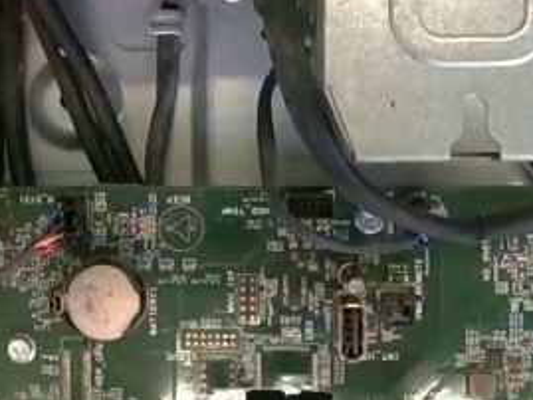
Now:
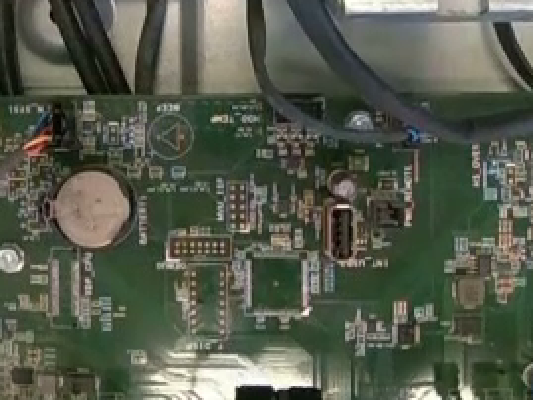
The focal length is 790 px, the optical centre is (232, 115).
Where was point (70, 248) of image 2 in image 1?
[80, 339]
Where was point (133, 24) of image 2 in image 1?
[144, 109]
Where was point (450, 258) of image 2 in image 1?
[461, 352]
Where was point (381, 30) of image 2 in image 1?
hidden
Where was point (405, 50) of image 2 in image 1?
hidden
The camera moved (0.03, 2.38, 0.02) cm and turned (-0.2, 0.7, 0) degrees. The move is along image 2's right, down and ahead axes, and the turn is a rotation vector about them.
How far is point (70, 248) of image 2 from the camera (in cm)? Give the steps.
Same point in image 1: (80, 339)
Lens distortion: small
Corrected for the turn = (80, 339) rotated by (0.2, -0.7, 0) degrees = (70, 337)
Shift in y = 337 - 248 = 89 px
Pixels from centre = 337 - 115 = 222 px
Depth = (focal length * move down - pixels from centre * move ahead) / shift = (790 * 2.38 - 222 * 0.02) / 89 = (1880.2 - 4.44) / 89 = 1875.76 / 89 = 21.1 cm
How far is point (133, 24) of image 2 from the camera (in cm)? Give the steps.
Same point in image 1: (144, 109)
Lens distortion: small
Corrected for the turn = (144, 109) rotated by (0.2, -0.7, 0) degrees = (134, 106)
Shift in y = 106 - 24 = 82 px
Pixels from centre = 106 - 115 = -9 px
Depth = (focal length * move down - pixels from centre * move ahead) / shift = (790 * 2.38 - (-9) * 0.02) / 82 = (1880.2 - (-0.18)) / 82 = 1880.38 / 82 = 22.9 cm
